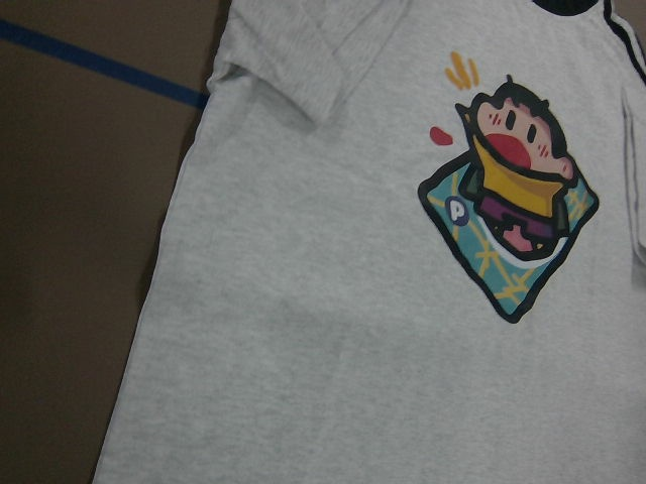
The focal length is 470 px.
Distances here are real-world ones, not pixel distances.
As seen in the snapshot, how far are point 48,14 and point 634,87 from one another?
1.798 feet

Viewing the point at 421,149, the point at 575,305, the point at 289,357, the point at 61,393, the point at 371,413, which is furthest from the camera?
the point at 575,305

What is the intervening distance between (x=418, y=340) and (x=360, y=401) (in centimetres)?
6.1

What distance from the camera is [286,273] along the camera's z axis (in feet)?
0.941

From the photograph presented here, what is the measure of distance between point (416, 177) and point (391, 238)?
0.052 m

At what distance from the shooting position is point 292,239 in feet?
0.957

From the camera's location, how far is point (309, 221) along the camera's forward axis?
11.75 inches

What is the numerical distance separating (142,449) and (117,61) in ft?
0.675

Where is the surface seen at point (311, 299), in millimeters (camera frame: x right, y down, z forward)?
(-8, 35, 293)

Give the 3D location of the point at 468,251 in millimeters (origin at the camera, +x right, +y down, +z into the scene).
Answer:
(112, 5, 362)

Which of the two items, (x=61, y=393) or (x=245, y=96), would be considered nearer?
(x=61, y=393)

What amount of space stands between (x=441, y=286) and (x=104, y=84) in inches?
9.95

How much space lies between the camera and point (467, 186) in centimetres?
37.0

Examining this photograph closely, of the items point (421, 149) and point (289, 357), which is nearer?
point (289, 357)

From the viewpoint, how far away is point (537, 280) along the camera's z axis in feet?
1.298

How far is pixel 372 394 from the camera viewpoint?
30.6cm

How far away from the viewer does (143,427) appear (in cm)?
24.1

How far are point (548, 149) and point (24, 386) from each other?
0.428m

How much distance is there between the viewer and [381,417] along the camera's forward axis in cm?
30.7

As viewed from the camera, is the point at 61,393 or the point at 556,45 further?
the point at 556,45

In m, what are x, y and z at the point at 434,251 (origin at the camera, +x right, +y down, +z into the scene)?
(0.082, 0.005, 0.345)

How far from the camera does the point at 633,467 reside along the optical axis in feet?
1.412

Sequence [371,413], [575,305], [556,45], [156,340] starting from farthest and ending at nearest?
[556,45] > [575,305] > [371,413] > [156,340]
